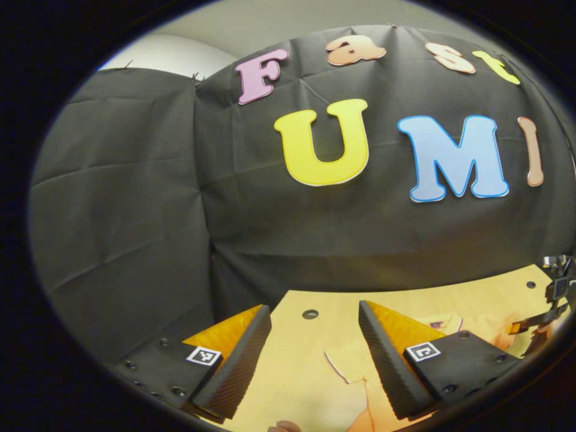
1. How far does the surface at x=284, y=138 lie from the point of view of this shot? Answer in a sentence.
The surface at x=284, y=138 lies at roughly 74.7 centimetres from the camera.
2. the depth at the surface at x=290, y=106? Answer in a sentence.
The range from the camera to the surface at x=290, y=106 is 75.2 centimetres.
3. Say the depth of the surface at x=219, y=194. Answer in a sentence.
The camera sees the surface at x=219, y=194 at a depth of 89.4 centimetres.
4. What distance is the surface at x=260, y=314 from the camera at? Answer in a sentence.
The camera sees the surface at x=260, y=314 at a depth of 12.5 centimetres.
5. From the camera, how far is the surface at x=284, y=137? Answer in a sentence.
From where the picture was taken, the surface at x=284, y=137 is about 74.7 centimetres away.
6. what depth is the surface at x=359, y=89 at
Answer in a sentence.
The range from the camera to the surface at x=359, y=89 is 63.5 centimetres.
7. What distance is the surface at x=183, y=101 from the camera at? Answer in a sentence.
Measured from the camera, the surface at x=183, y=101 is 83.7 centimetres away.
